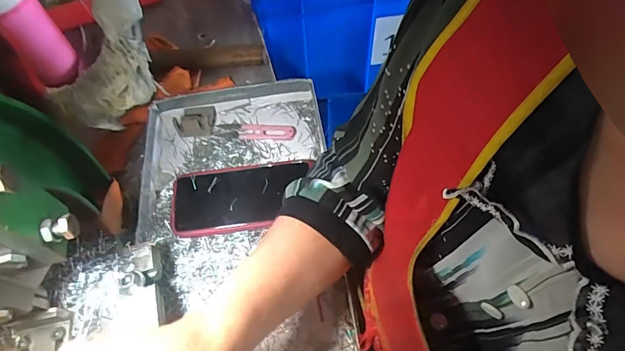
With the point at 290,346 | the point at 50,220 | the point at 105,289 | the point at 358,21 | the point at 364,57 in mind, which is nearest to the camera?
the point at 50,220

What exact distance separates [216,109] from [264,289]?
32.0 cm

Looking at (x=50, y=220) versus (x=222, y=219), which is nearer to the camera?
(x=50, y=220)

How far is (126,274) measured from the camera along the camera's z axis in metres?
0.337

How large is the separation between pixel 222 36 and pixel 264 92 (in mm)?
152

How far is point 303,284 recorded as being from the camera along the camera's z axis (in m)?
0.287

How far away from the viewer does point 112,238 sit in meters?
0.371

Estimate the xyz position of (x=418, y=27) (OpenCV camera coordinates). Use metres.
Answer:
(0.062, -0.086, 0.226)

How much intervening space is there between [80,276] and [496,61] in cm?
35.7

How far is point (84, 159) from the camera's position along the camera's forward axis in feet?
1.289

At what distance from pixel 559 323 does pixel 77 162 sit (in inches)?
16.34

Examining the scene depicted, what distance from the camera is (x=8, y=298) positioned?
256 mm

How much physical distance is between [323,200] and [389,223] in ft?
0.181

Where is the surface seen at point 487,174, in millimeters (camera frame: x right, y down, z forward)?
(89, -1, 198)

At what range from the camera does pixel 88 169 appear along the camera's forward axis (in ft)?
1.319

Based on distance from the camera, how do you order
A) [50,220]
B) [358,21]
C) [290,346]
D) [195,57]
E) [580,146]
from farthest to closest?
[358,21]
[195,57]
[290,346]
[50,220]
[580,146]

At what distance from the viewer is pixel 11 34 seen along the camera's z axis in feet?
1.597

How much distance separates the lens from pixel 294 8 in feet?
1.872

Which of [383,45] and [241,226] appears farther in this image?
[383,45]

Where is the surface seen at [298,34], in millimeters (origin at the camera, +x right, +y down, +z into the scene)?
(-22, -222, 616)

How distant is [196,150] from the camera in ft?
1.611

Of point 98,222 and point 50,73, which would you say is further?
point 50,73

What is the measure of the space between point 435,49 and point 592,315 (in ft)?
0.477
